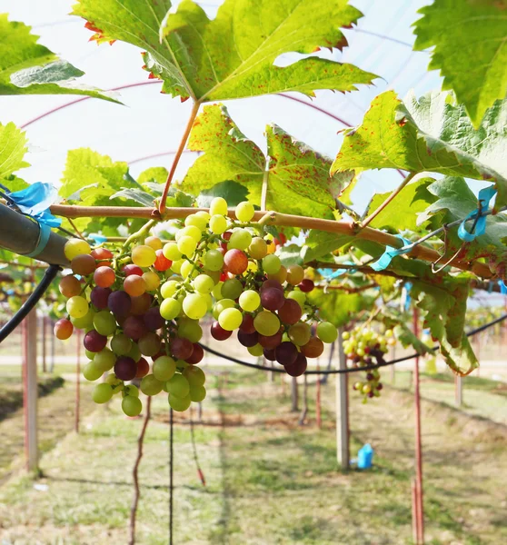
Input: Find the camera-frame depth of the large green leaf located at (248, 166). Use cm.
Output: Looks like 79.2 cm.
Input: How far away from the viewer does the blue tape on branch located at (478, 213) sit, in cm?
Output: Somewhere near 61.4 cm.
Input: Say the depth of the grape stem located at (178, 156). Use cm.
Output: Roughly 62.9 cm from the viewpoint.
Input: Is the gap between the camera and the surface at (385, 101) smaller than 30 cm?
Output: No
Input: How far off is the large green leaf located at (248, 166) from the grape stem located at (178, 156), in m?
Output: I'd say 0.173 m.
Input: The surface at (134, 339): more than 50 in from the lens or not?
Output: No
